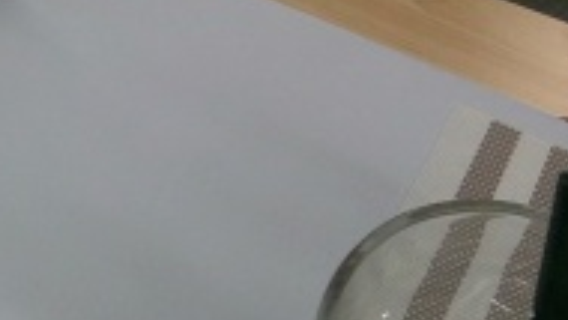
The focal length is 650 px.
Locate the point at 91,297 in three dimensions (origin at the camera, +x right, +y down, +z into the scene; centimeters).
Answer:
(-6.1, 4.4, 20.1)

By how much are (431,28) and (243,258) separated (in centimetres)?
16.7

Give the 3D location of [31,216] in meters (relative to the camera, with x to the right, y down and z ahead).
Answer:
(-0.087, 0.020, 0.214)

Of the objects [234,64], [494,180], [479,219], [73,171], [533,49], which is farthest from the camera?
[533,49]

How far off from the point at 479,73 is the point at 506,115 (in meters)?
0.05

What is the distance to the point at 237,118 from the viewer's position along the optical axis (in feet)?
0.83

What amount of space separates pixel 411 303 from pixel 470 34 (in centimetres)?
19.3

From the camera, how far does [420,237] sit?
137 mm

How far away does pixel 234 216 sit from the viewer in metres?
0.23

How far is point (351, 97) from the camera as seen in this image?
0.871ft

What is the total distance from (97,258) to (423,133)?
0.430 ft

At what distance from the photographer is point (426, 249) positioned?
0.14m

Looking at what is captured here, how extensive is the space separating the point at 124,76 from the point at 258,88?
55mm

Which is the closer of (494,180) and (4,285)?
(4,285)

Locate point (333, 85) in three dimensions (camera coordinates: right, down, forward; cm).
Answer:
(1.9, -3.0, 26.9)

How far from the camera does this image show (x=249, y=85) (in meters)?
0.26

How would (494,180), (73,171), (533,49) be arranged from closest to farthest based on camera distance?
(73,171), (494,180), (533,49)

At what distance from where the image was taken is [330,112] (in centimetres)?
26.0

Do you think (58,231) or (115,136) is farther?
(115,136)

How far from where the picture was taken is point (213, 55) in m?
0.27

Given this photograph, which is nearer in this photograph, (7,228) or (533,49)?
(7,228)

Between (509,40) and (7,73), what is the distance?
0.23 metres

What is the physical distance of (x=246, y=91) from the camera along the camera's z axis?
10.28 inches
